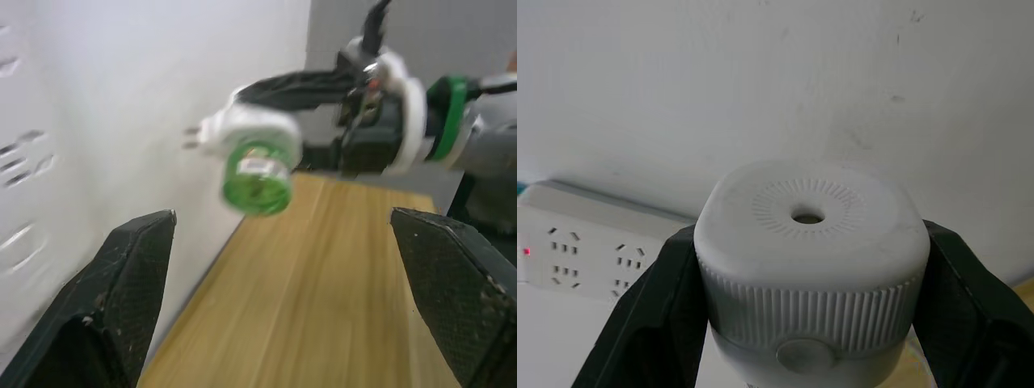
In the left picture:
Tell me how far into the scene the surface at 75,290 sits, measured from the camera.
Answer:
0.062 m.
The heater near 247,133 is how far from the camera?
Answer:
0.183 m.
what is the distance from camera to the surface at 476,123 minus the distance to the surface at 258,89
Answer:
0.031 m.
